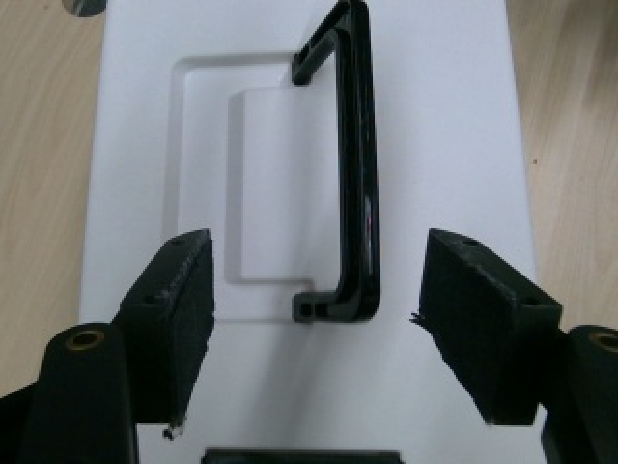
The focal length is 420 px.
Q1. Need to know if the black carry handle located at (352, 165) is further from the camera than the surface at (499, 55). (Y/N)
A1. N.

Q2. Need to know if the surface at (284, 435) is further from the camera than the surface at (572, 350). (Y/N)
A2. Y.

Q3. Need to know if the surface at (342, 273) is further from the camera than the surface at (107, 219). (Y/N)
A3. N.

